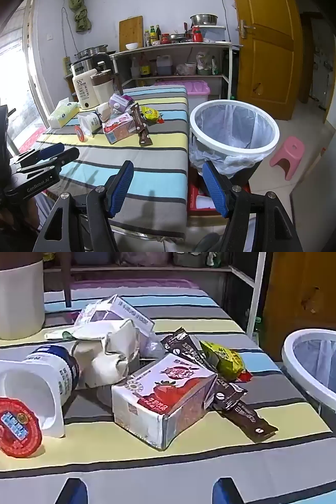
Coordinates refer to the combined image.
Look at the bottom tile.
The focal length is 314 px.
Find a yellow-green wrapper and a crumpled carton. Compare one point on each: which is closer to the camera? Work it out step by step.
Yellow-green wrapper: pixel (222, 358), depth ≈ 28.7 cm
Crumpled carton: pixel (105, 348), depth ≈ 21.3 cm
Depths: 21.3 < 28.7
Closer to the camera: crumpled carton
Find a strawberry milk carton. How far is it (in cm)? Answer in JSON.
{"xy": [164, 404], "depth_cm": 22.2}
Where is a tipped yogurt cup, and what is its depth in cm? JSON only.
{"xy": [34, 386], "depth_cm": 22.0}
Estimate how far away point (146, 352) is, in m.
0.292
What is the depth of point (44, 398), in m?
0.224
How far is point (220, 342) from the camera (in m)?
0.380
